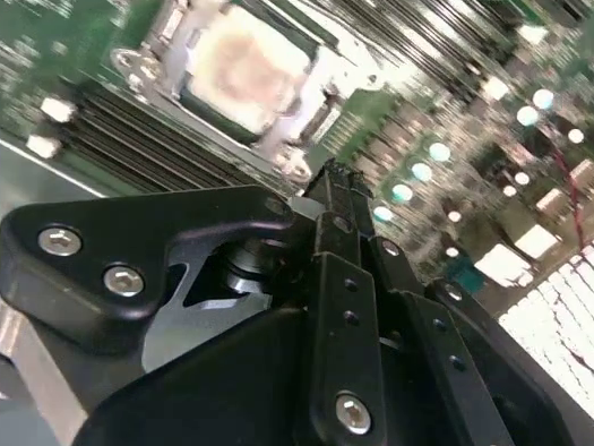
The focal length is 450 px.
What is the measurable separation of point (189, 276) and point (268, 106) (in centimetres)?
12.0

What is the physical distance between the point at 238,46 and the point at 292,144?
0.05m

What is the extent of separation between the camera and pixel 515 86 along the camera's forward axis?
0.20 m

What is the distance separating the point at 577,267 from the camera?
19.6cm

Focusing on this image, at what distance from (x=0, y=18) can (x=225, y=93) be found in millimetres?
99

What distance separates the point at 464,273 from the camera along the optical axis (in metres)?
0.24

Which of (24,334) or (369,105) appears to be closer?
(24,334)

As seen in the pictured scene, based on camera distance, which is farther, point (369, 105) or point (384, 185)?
point (384, 185)

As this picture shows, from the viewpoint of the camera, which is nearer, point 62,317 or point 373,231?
point 62,317

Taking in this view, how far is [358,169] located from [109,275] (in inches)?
6.40

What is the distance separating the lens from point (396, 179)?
21.9 centimetres

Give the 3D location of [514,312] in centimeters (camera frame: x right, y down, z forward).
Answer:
(10.5, 4.3, 21.4)

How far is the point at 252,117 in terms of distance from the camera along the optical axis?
200 mm

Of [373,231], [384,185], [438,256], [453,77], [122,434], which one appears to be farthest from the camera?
[438,256]

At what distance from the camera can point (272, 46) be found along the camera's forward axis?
184 millimetres

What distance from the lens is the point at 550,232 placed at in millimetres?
204

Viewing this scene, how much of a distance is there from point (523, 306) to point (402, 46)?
0.435ft

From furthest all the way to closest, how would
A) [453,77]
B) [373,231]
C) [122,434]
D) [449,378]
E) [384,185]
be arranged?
[384,185] > [453,77] > [373,231] > [449,378] > [122,434]

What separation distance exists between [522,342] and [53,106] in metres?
0.23

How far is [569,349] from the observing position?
0.18m

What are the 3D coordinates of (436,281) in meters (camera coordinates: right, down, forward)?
(0.037, 0.015, 0.117)

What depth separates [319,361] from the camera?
0.225ft

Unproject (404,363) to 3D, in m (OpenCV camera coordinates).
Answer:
(0.021, 0.027, 0.087)
